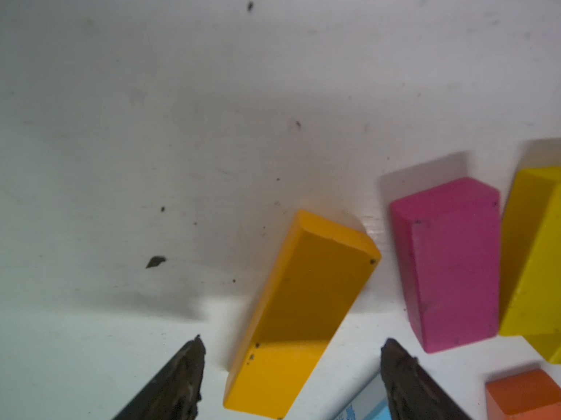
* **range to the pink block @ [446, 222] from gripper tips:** 7.0 centimeters.
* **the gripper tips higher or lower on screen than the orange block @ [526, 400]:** Higher.
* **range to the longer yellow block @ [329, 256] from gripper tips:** 4.2 centimeters.
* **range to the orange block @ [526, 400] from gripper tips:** 12.5 centimeters.
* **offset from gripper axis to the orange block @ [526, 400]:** 11.6 centimeters right and 4.5 centimeters down.
